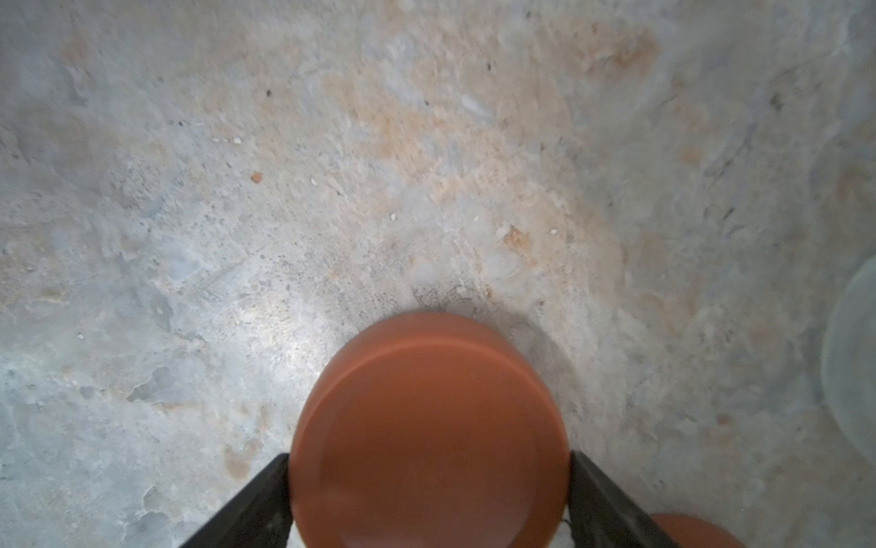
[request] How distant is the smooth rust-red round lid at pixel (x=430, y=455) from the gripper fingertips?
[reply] 1.6cm.
